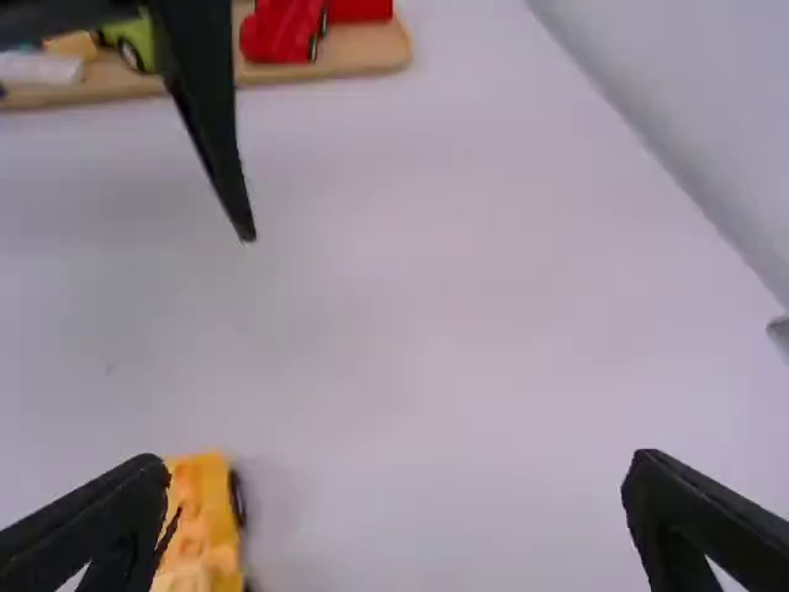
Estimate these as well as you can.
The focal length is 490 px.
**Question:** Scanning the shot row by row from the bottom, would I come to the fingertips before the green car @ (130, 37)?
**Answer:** Yes

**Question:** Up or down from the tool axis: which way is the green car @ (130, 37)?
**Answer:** Up

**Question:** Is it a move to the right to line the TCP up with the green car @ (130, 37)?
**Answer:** No

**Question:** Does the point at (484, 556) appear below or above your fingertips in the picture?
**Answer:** Below

